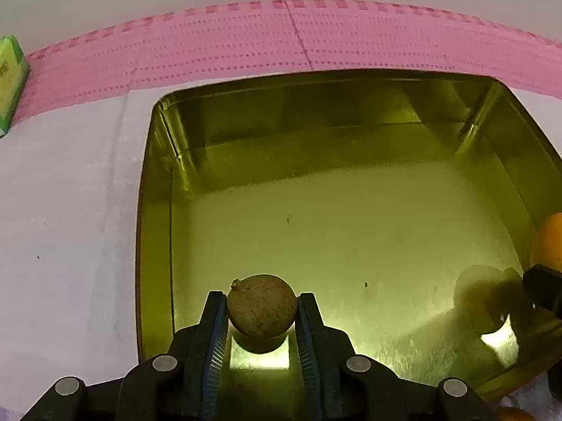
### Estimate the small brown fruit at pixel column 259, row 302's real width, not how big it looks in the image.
2.4 centimeters

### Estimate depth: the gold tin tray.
18.3 centimeters

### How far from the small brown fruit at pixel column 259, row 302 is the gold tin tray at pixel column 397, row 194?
11.9 centimeters

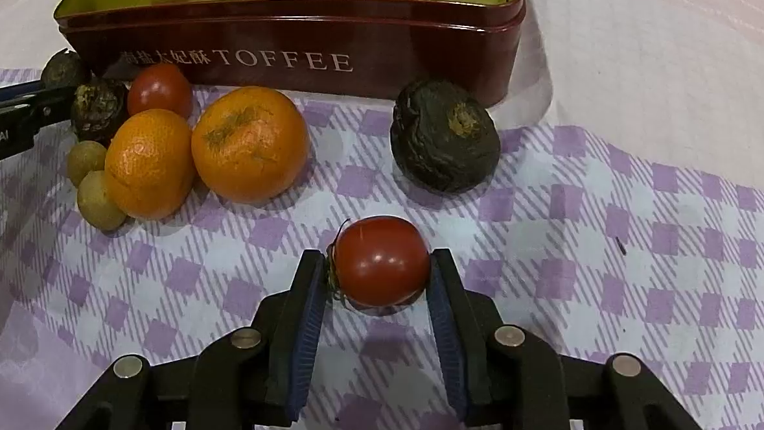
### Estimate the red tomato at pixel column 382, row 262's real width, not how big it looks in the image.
2.7 centimeters

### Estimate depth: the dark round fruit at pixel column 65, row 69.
17.6 centimeters

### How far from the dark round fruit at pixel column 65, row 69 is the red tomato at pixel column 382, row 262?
21.0 centimeters

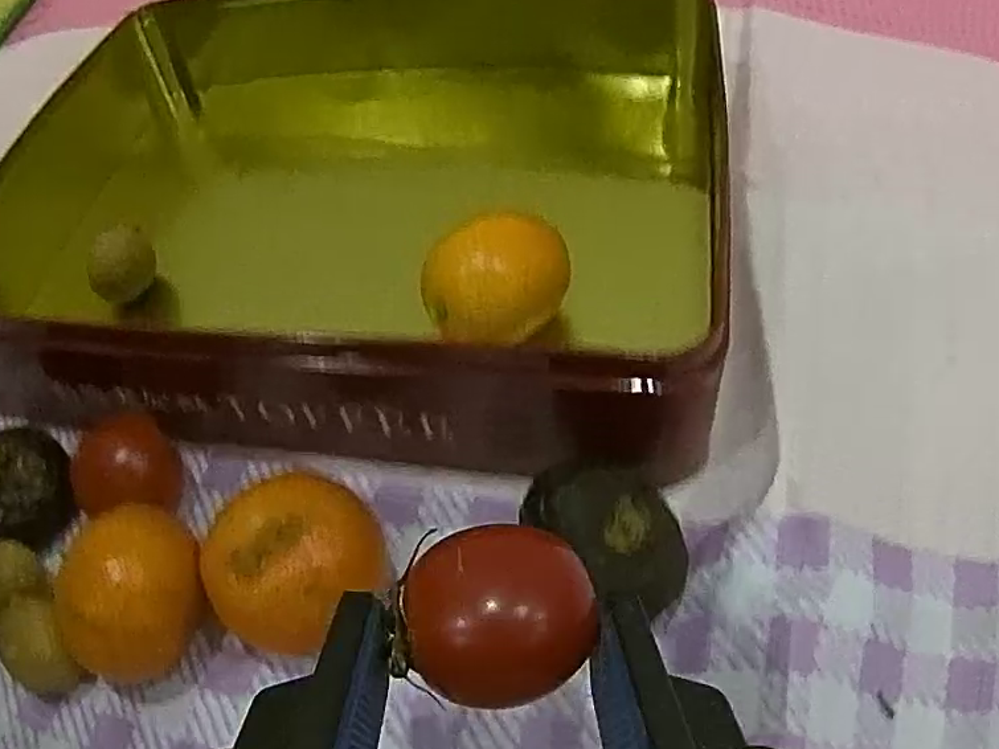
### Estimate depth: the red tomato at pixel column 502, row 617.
10.7 centimeters

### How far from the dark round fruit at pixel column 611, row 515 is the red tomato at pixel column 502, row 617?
6.9 centimeters

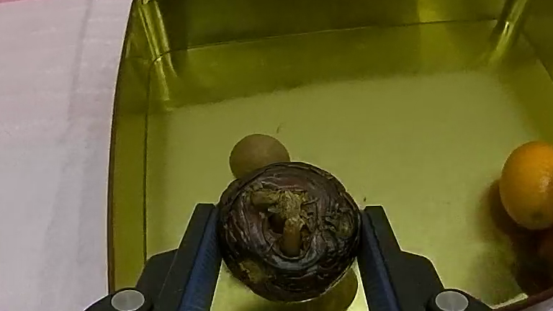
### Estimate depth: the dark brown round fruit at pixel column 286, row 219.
10.7 centimeters

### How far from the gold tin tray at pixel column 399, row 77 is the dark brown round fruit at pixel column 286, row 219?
15.2 centimeters

